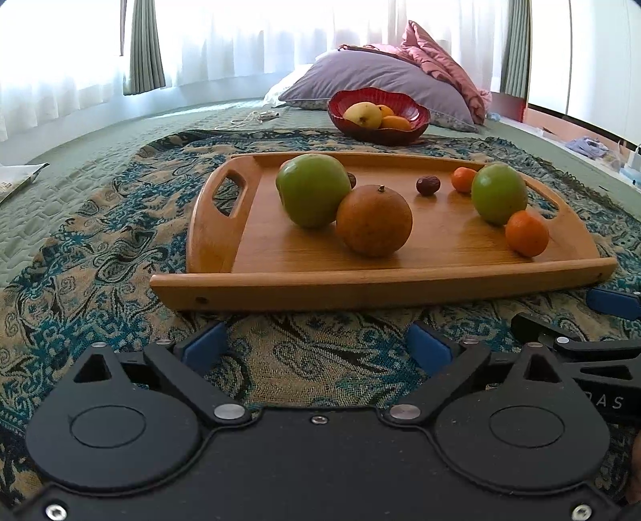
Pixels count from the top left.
(1) Given pixel (414, 52) and pixel (364, 353), return the one farther from the camera.
Solution: Pixel (414, 52).
(2) Need depth of pixel (302, 313) from the camera. I need it in mm.
Solution: About 169 mm from the camera.
(3) What's the range from the camera to pixel (304, 183)? I need it in mm.
Solution: Looks like 204 mm.
(4) Estimate the distance that separates pixel (412, 14) and pixel (266, 391). I need it in mm.
Solution: Approximately 1845 mm.
(5) Can you see whether pixel (266, 391) or pixel (361, 420) is farther from the camera?
Solution: Pixel (266, 391) is more distant.
(6) What's the depth of pixel (412, 14) in this frame? I need it in mm.
Solution: Somewhere near 1212 mm.
